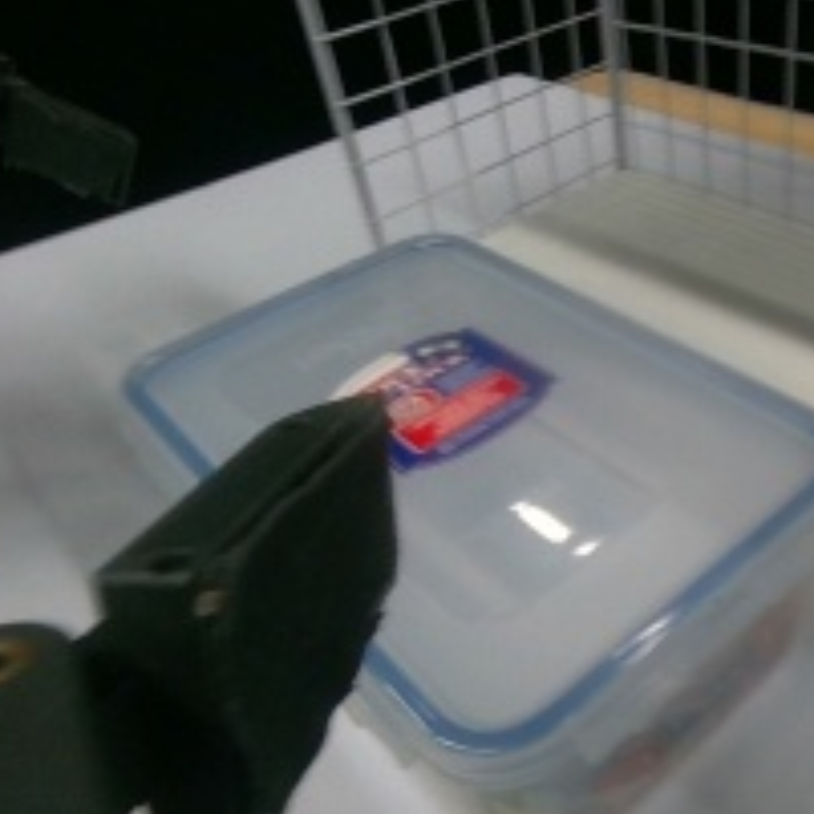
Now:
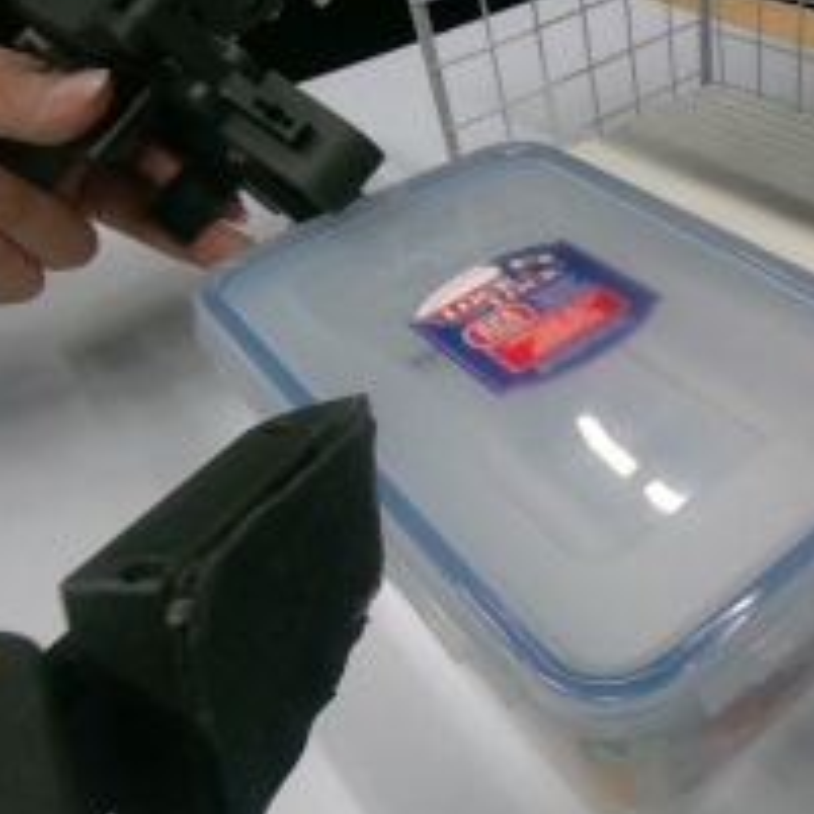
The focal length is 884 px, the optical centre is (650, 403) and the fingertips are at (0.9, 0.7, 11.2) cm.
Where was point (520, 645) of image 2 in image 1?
[413, 708]
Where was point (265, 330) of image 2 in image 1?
[185, 419]
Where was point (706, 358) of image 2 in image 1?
[605, 426]
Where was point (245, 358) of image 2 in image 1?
[163, 447]
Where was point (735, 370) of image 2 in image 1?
[625, 441]
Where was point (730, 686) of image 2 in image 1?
[611, 734]
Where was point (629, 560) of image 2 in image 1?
[519, 621]
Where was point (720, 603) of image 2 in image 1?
[601, 655]
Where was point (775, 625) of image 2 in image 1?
[652, 673]
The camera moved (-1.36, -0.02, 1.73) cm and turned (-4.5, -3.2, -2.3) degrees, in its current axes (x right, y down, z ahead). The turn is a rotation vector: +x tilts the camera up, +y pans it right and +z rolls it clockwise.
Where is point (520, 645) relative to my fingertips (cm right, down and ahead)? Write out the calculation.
Same point in image 1: (413, 708)
Lens distortion: small
With the camera's turn undone = (413, 708) rotated by (4.5, 3.2, 2.3) degrees = (460, 620)
Shift in x = 460 − 520 = -60 px
Pixels from centre = 460 − 650 = -190 px
Depth = (focal length × move right − pixels from centre × move ahead) ÷ shift = (884 × (-1.36) − (-190) × 1.73) ÷ (-60) = (-1202.24 − (-328.7)) ÷ (-60) = -873.54 ÷ (-60) = 14.6 cm
Right of the camera = (x − centre x) × depth ÷ focal length = (520 − 650) × 14.6 ÷ 884 = -2.1 cm
Down from the camera = (y − centre y) × depth ÷ focal length = (645 − 403) × 14.6 ÷ 884 = 4.0 cm
From the fingertips = (right, down, depth) − fingertips = (-2.1, 4.0, 14.6) − (0.9, 0.7, 11.2) = (-3.0, 3.3, 3.4) cm
Would closing now pinch that exact spot? no
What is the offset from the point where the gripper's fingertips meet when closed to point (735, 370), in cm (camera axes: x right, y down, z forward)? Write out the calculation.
Same point in image 1: (625, 441)
Lens distortion: small
With the camera's turn undone = (625, 441) rotated by (4.5, 3.2, 2.3) degrees = (674, 371)
Shift in x = 674 − 735 = -61 px
Pixels from centre = 674 − 650 = 24 px
Depth = (focal length × move right − pixels from centre × move ahead) ÷ shift = (884 × (-1.36) − 24 × 1.73) ÷ (-61) = (-1202.24 − 41.52) ÷ (-61) = -1243.76 ÷ (-61) = 20.4 cm
Right of the camera = (x − centre x) × depth ÷ focal length = (735 − 650) × 20.4 ÷ 884 = 2.0 cm
Down from the camera = (y − centre y) × depth ÷ focal length = (370 − 403) × 20.4 ÷ 884 = -0.8 cm
From the fingertips = (right, down, depth) − fingertips = (2.0, -0.8, 20.4) − (0.9, 0.7, 11.2) = (1.1, -1.5, 9.2) cm
Would closing now pinch that exact spot? no
